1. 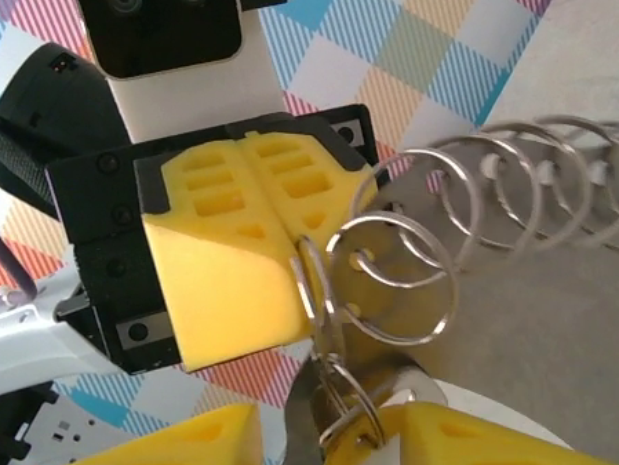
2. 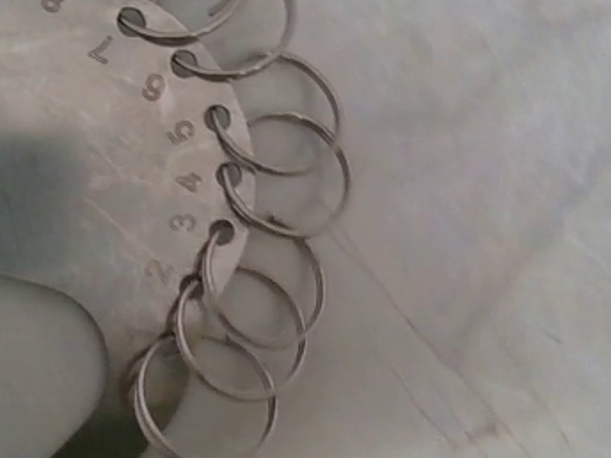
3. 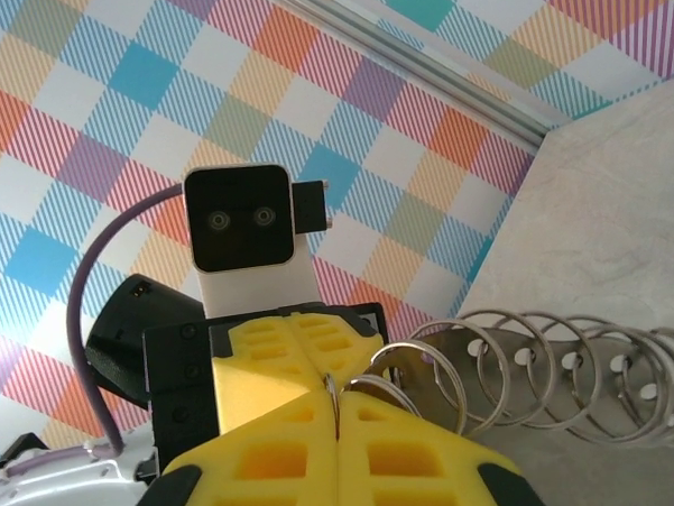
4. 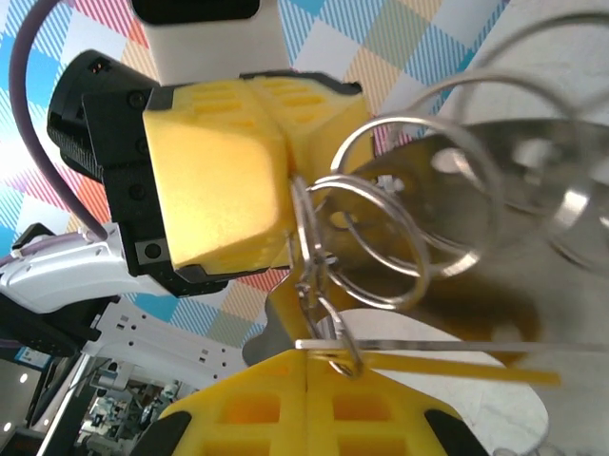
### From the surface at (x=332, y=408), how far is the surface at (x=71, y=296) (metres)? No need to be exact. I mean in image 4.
~0.34 metres.

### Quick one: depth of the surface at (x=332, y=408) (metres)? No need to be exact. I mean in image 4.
~0.07 metres.

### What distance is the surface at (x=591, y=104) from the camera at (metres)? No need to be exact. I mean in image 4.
~0.35 metres.

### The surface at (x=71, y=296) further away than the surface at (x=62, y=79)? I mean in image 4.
Yep.

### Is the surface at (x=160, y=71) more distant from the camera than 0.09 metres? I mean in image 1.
Yep.

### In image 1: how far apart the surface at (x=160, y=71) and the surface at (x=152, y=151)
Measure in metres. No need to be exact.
~0.02 metres.

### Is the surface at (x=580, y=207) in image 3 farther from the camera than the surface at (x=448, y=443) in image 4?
Yep.

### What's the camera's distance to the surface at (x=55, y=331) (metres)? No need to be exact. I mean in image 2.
~0.10 metres.

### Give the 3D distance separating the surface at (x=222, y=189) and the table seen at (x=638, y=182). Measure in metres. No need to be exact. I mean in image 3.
~0.48 metres.

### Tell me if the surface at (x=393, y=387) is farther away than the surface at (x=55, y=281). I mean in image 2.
Yep.

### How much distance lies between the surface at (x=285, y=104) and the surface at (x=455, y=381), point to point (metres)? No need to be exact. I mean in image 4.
~0.36 metres.

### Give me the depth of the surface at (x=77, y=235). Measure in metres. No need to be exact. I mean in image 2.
~0.10 metres.

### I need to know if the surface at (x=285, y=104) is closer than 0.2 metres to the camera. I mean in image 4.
Yep.

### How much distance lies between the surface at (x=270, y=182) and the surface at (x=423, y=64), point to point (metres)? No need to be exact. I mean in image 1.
~0.69 metres.

